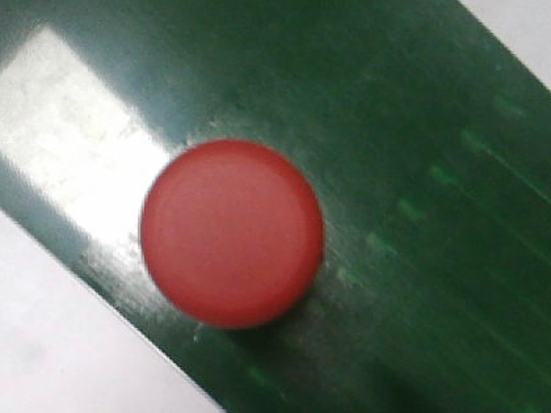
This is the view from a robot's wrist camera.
What's the actual width across the red button in mm? Reply in plain English.
roughly 35 millimeters

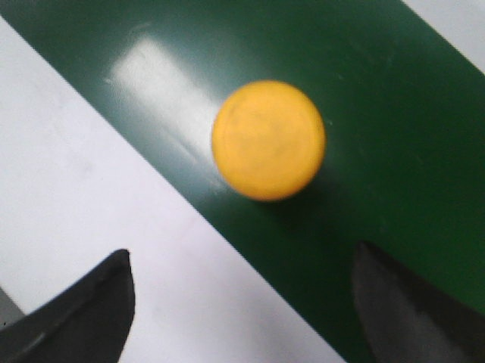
What's the actual width across the yellow button in mm? Reply in plain English.
roughly 31 millimeters

